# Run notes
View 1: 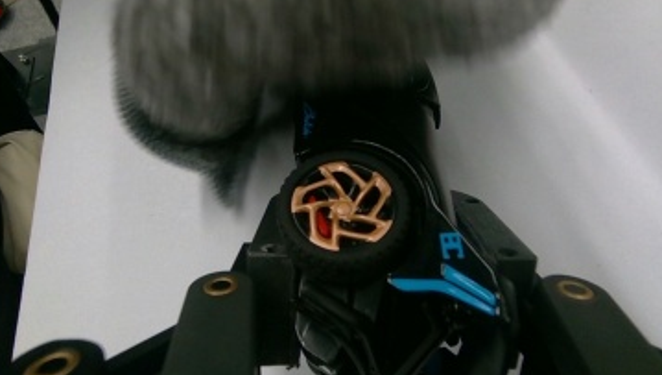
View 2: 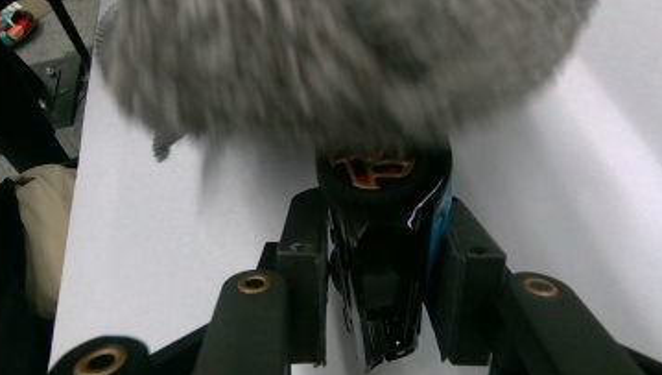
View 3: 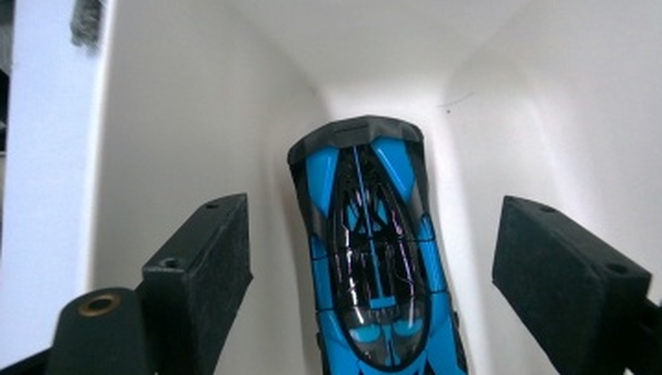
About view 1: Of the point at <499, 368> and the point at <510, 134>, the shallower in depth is the point at <499, 368>.
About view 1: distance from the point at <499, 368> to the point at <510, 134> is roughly 0.105 m
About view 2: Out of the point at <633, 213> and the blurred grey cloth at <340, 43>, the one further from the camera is the point at <633, 213>.
